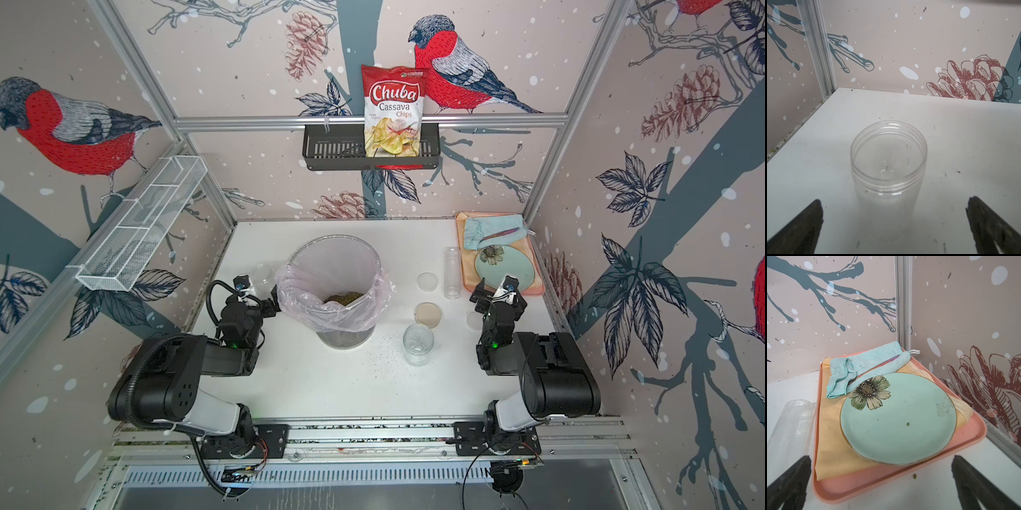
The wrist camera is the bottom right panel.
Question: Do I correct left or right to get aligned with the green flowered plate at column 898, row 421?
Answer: Right, no doubt.

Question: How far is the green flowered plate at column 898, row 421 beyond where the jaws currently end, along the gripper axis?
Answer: About 12.9cm along the axis.

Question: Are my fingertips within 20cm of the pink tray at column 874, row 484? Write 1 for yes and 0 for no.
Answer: 1

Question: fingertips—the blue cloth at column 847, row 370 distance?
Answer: It measures 31.0cm.

